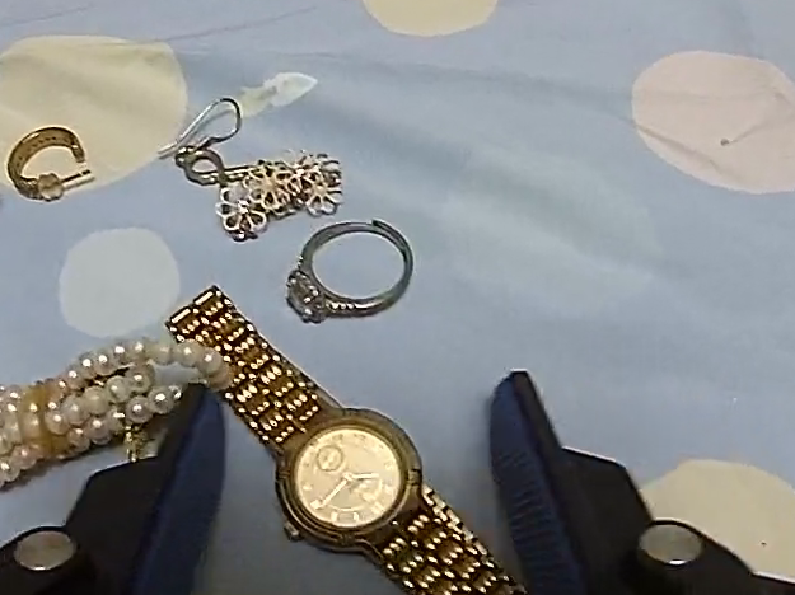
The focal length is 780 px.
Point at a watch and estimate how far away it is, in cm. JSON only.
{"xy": [347, 469], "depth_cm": 11.5}
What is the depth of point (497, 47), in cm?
17.7
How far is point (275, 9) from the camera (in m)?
0.188
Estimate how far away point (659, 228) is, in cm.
14.5
